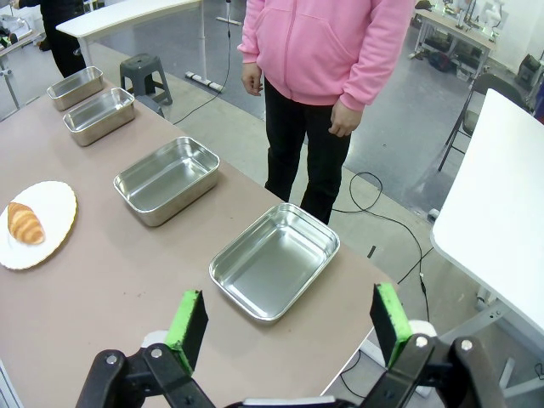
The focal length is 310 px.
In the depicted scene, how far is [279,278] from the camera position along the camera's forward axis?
48.1cm

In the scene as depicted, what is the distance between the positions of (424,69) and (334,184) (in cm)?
309.8

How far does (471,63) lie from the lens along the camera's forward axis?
3.370 metres

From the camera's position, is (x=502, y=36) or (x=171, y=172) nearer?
(x=171, y=172)

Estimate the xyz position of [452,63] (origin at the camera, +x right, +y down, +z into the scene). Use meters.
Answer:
(2.583, -2.109, 3.504)

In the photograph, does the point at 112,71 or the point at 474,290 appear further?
the point at 112,71

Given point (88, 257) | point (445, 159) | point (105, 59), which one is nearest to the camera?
point (88, 257)

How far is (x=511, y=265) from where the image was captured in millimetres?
518

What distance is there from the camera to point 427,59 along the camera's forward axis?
3515 mm

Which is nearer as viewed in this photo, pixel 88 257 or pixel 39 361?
pixel 39 361

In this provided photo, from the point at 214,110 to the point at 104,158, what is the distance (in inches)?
71.63

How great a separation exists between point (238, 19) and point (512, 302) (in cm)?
447.6

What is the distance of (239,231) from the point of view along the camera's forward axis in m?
0.530

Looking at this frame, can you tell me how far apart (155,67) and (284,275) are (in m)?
1.792

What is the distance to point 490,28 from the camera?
126.07 inches

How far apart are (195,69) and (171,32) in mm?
1335

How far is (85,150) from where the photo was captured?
0.644 metres

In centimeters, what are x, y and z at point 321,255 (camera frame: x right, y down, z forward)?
(8.2, 7.5, 50.4)

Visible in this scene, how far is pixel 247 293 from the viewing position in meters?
0.460

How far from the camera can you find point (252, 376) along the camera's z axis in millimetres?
380

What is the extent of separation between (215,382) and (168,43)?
12.477ft

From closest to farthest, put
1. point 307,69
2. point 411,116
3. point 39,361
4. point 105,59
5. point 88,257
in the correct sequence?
point 39,361 → point 88,257 → point 307,69 → point 411,116 → point 105,59

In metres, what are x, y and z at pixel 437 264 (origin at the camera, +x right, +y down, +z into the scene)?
(0.927, 0.305, 1.536)
